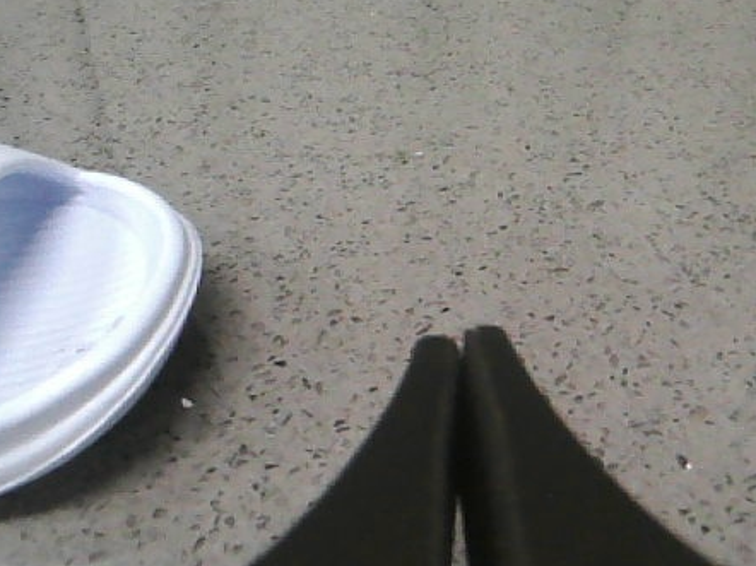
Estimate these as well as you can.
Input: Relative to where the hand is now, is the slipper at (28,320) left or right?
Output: Left
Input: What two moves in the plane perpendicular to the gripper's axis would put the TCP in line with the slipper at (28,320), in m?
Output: Left by 0.095 m, down by 0.025 m
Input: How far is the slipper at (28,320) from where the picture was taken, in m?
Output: Around 0.184 m
